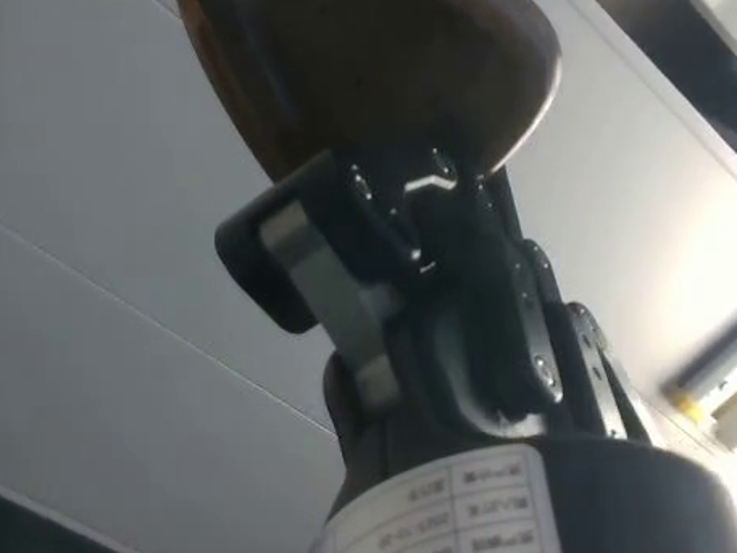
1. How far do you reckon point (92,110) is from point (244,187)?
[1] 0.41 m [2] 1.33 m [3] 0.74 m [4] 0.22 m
4
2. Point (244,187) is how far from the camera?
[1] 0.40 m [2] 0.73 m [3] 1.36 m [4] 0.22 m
3
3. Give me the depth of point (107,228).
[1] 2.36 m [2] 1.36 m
2
